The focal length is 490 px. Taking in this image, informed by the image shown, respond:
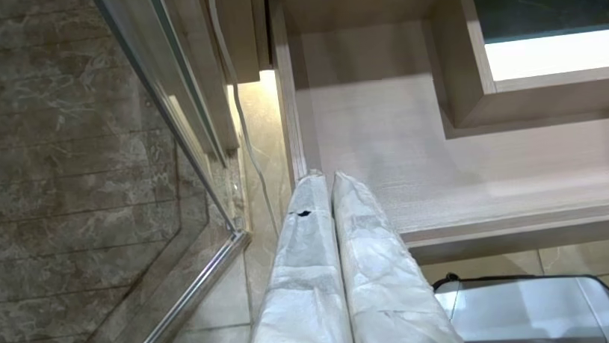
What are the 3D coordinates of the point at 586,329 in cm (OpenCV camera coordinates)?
(39.6, 22.4, 68.2)

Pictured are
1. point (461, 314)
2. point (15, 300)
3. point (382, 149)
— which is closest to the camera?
point (461, 314)

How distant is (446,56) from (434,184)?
19.5 cm

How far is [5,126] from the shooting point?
3.168 feet

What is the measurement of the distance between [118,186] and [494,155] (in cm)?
68.3

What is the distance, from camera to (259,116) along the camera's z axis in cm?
103.9

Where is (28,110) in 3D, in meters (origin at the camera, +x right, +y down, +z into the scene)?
(-0.572, -0.123, 0.979)

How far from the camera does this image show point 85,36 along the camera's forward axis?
1044 millimetres

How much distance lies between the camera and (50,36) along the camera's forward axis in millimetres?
1037

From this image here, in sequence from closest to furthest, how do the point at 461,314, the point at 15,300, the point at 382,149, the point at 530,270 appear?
the point at 461,314, the point at 382,149, the point at 15,300, the point at 530,270

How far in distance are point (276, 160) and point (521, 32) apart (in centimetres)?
49.9

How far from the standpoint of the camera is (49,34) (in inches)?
40.90

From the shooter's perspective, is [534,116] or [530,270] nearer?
[534,116]

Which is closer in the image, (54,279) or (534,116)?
(534,116)

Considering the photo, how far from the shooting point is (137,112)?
0.997 m

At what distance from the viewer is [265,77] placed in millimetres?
1049

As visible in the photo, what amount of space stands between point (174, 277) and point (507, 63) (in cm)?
68.1

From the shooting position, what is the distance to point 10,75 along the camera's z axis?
39.49 inches

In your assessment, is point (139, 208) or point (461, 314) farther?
point (139, 208)

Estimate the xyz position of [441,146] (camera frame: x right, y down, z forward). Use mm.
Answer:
(202, -35, 747)

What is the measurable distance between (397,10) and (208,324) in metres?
0.629

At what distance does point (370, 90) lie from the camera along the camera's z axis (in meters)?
0.771

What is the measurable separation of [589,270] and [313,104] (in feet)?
2.130
